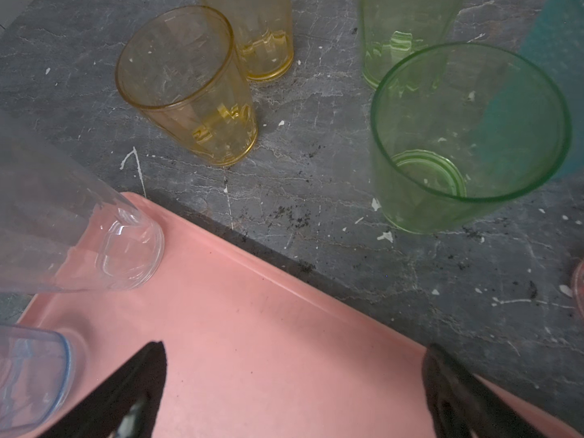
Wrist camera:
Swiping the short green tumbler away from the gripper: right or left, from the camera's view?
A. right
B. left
A. right
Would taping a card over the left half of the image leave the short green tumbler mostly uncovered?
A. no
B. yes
B. yes
